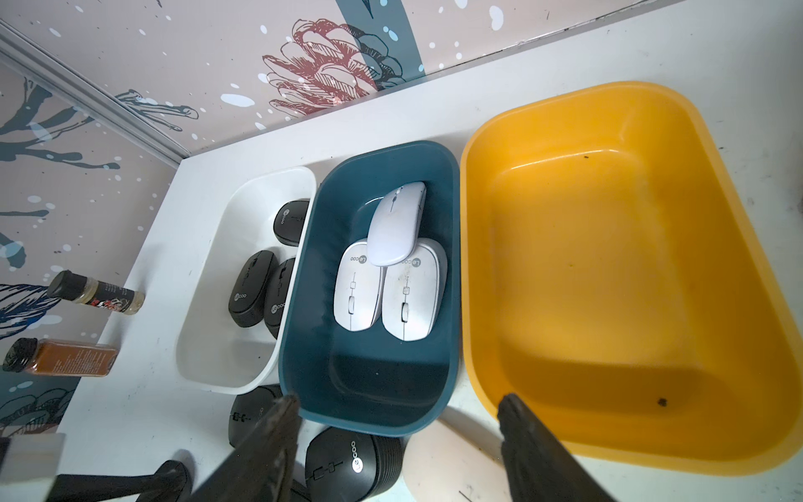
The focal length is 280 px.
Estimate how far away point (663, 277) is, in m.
0.219
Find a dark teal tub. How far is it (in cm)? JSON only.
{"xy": [369, 382], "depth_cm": 27.9}
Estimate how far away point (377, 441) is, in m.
0.234
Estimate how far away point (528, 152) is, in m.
0.286
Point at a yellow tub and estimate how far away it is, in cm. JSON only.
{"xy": [628, 319], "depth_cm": 21.8}
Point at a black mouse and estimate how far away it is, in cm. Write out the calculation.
Pixel: (280, 277)
Edges: (268, 329), (283, 262)
Span in pixels = √((283 − 268)² + (329 − 262)²) = 69 px
Real span ≈ 8.1 cm
Distance from the camera = focal length × real span / span in pixels = 280 × 8.1 / 69 = 32.9 cm
